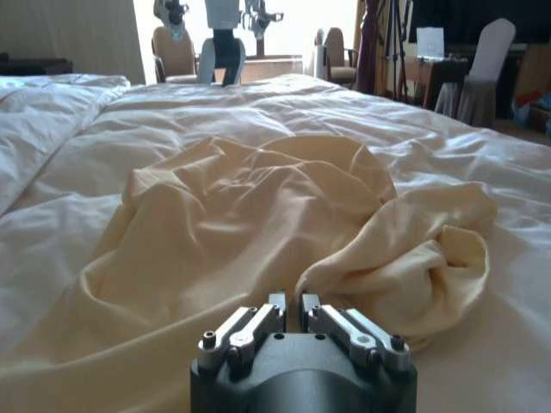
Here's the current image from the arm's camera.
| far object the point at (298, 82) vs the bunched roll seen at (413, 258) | the point at (298, 82) |
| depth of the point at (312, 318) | 163 mm |
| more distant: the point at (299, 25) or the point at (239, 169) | the point at (299, 25) |
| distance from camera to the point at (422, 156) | 569 mm |
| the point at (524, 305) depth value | 264 mm |
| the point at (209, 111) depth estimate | 909 mm |
